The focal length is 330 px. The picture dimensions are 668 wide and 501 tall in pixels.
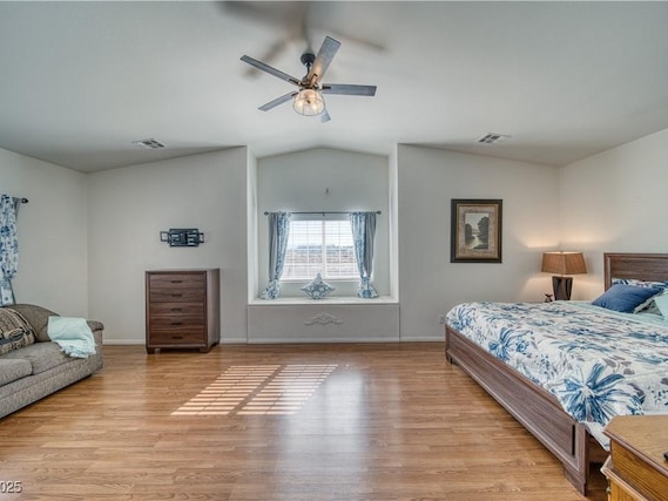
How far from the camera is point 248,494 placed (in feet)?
6.17

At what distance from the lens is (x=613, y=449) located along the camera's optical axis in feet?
2.96

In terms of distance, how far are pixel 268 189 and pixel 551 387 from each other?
461 cm

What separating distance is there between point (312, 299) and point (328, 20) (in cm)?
380

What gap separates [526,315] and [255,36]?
340 cm

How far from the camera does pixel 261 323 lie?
4935 millimetres

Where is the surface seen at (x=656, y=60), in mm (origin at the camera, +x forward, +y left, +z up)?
(2495, -2386, 1407)

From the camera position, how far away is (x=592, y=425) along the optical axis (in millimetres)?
1834

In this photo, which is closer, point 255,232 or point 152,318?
point 152,318

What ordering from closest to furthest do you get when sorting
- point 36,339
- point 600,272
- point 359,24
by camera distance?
point 359,24 → point 36,339 → point 600,272

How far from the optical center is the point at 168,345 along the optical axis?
4.51 m

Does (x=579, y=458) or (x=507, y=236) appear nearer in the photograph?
(x=579, y=458)

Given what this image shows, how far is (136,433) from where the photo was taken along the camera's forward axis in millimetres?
2504

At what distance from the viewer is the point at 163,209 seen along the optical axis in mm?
5023

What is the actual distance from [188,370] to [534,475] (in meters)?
3.45

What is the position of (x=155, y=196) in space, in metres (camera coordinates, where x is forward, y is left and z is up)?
(5.03, 2.70, 0.82)

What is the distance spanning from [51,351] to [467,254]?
16.9 ft

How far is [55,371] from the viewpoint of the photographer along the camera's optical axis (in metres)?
3.15

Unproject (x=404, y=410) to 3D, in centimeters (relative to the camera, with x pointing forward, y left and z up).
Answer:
(284, -60, -135)

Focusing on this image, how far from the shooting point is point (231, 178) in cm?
499

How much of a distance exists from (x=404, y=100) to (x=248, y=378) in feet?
11.0

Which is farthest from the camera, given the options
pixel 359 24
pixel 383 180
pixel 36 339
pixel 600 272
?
pixel 383 180

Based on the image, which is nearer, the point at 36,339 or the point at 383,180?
the point at 36,339
